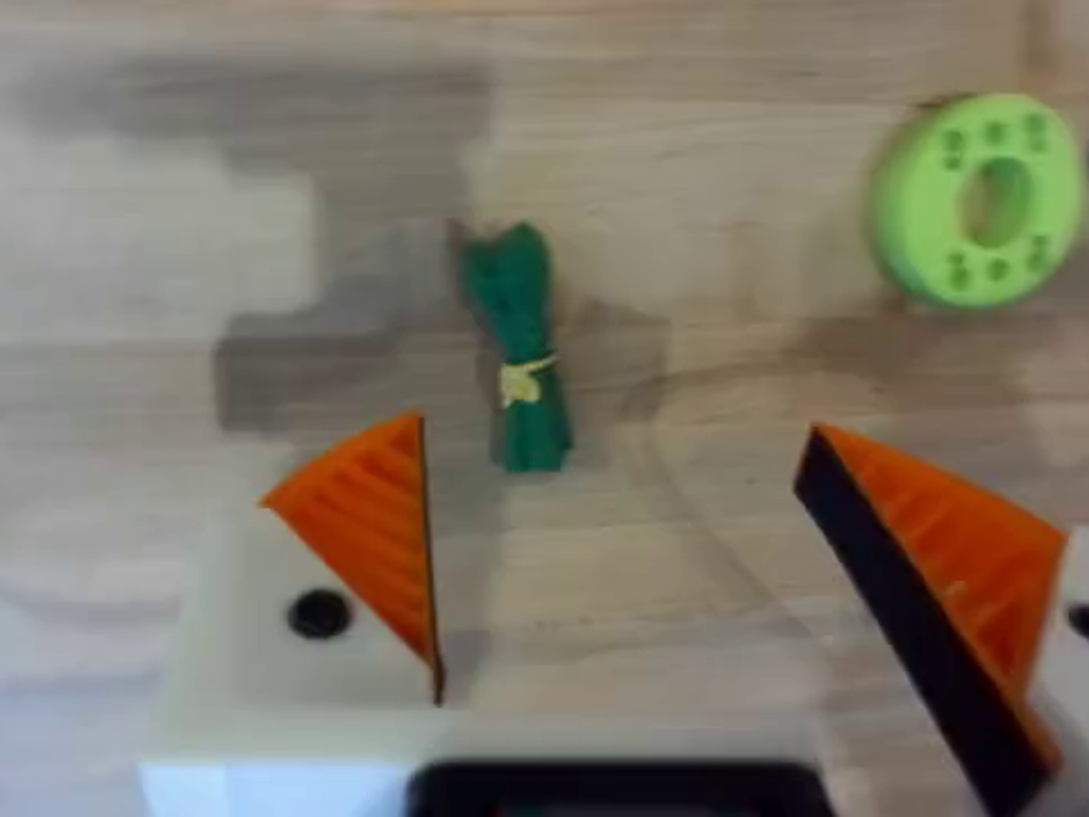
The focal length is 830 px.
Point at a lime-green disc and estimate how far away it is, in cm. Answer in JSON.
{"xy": [981, 191], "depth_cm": 37.0}
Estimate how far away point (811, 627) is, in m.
0.412
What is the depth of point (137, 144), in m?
0.301
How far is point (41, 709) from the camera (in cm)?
34.7
